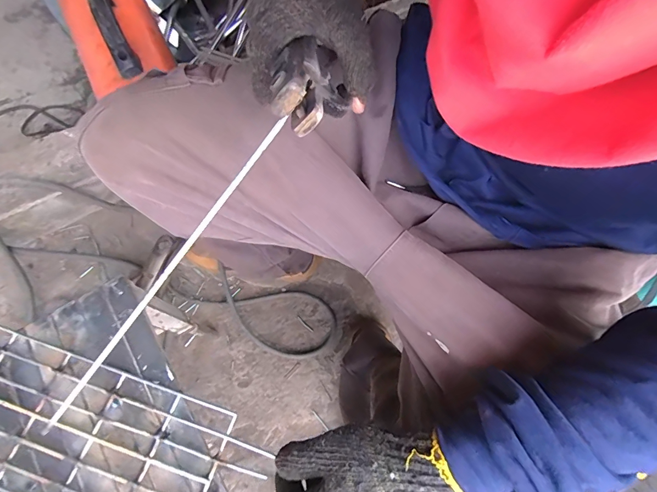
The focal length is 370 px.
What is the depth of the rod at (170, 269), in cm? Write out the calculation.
Opposite edges: (284, 117), (42, 435)
Real size ≈ 26.2 cm
Size in pixels = √((284 - 42)² + (435 - 117)²) = 400 px
Depth = focal length · real size / size in pixels = 370 · 26.2 / 400 = 24.2 cm
